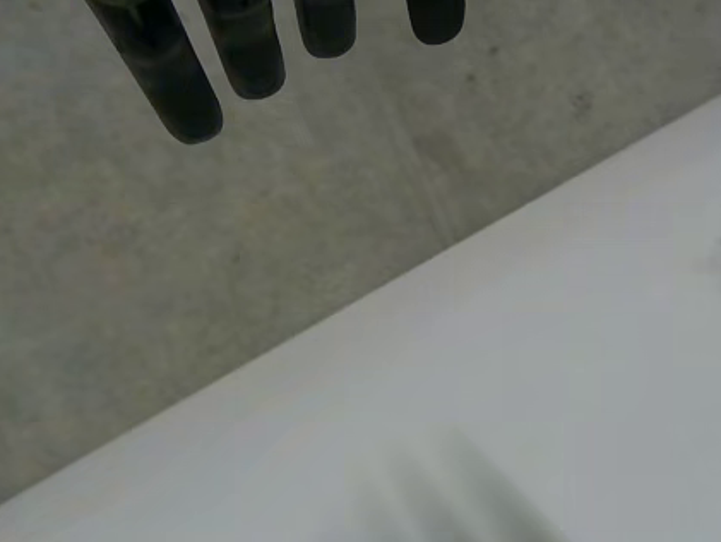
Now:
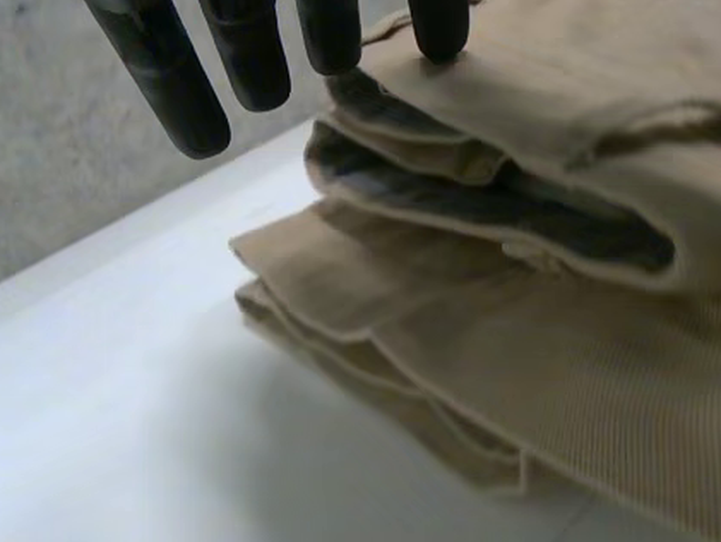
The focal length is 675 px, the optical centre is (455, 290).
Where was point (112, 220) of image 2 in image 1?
[532, 197]
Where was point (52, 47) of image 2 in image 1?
[508, 75]
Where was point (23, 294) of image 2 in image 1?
[493, 247]
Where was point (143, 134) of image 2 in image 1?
[557, 135]
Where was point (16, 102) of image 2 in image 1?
[484, 114]
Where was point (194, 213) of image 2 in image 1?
[604, 196]
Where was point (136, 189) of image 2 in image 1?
[549, 175]
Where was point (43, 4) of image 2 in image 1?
[506, 45]
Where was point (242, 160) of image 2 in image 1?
[625, 154]
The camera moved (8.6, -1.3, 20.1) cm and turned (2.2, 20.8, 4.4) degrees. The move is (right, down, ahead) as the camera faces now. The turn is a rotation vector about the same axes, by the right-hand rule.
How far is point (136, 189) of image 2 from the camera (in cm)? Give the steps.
In image 1: (549, 175)
Lens distortion: small
Without the rotation = (549, 175) rotated by (-2.2, -20.8, -4.4) degrees = (293, 203)
Disparity in x = 293 - 136 = 157 px
Pixels from centre = 293 - 455 = -162 px
Depth = (focal length · move right - pixels from centre · move ahead) / disparity = (675 · 8.6 - (-162) · 20.1) / 157 = (5805 - (-3256.2)) / 157 = 9061.2 / 157 = 57.7 cm
